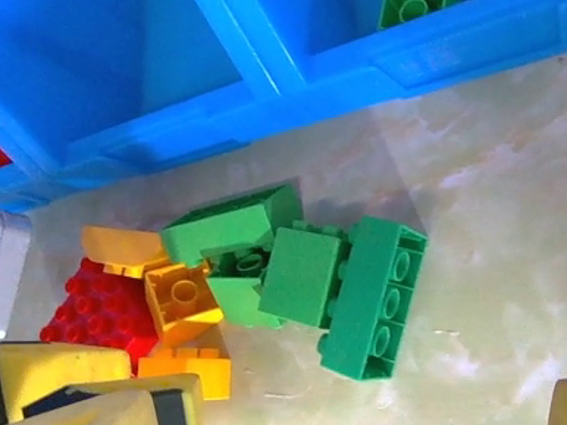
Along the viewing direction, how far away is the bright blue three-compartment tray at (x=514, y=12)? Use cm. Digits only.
19.2
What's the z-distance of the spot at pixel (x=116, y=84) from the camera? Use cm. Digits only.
35.7
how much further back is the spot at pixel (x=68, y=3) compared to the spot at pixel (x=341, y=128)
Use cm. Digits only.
5.0
